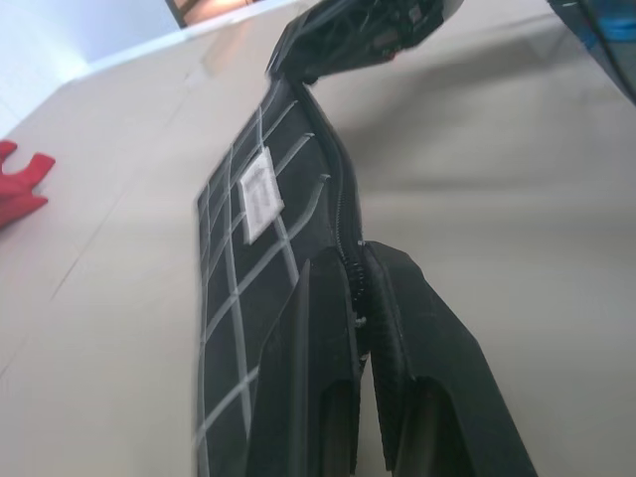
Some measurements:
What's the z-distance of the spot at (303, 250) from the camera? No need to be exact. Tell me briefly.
The camera is 12 cm from the spot at (303, 250).
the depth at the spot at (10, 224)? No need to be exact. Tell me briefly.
Somewhere near 46 cm.
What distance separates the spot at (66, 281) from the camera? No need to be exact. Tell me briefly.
Around 34 cm.
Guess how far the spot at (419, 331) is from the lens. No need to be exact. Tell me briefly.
I'd say 7 cm.
